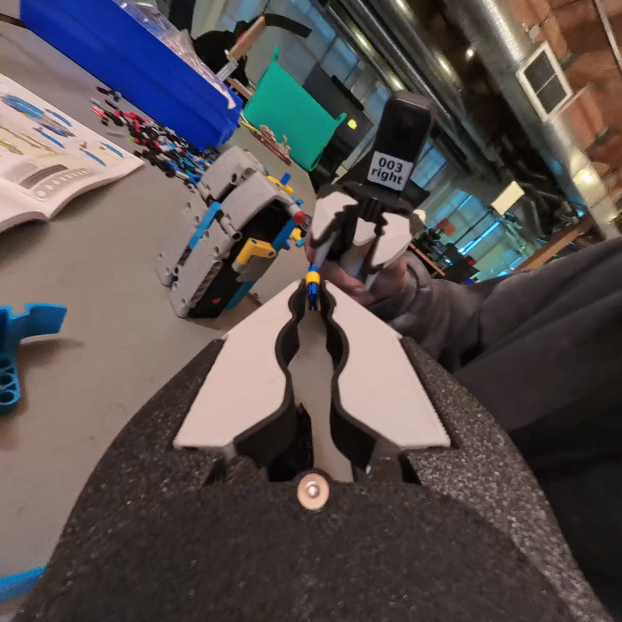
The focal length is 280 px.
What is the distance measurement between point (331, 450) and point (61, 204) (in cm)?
25.9

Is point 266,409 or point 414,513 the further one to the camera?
point 266,409

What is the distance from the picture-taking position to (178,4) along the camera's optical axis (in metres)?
2.520

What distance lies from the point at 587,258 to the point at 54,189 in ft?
1.598

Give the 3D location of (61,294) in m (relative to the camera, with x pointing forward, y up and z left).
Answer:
(0.164, 0.009, 0.141)

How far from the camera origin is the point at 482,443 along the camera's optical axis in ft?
0.207

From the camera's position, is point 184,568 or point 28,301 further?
point 28,301

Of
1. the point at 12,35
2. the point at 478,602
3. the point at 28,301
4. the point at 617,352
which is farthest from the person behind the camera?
the point at 12,35

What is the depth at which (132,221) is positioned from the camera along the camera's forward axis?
0.251 metres

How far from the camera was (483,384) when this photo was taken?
30.6 cm

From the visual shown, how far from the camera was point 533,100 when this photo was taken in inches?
116.30

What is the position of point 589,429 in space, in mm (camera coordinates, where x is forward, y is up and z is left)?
(228, -98, -231)

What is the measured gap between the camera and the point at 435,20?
397.5 centimetres

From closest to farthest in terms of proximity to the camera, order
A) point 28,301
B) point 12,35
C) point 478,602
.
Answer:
1. point 478,602
2. point 28,301
3. point 12,35

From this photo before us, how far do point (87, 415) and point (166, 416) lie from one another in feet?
0.303

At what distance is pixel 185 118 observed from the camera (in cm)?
47.1

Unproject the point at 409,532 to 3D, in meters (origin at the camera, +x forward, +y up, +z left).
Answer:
(0.046, -0.037, -0.016)

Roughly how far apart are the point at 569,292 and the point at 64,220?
0.459 m

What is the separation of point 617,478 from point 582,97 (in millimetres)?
5209

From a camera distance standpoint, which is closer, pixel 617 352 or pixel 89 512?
pixel 89 512

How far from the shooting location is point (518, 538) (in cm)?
4.8

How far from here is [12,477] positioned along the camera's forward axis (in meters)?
0.104

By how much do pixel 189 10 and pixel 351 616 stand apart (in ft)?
12.695
